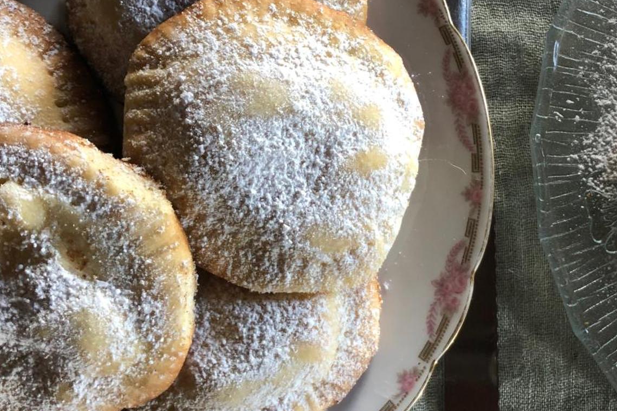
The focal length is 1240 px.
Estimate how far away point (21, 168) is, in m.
0.389
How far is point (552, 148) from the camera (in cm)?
47.3
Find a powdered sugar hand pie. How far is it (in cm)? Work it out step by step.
Position in the image: (275, 138)
Opposite edges: (182, 12), (375, 272)
Span in pixels = √((375 − 182)² + (272 − 12)²) = 324 px
Real span ≈ 10.8 cm
Distance from the camera = focal length × real span / span in pixels = 1240 × 10.8 / 324 = 41.3 cm
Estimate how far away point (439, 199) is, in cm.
46.7
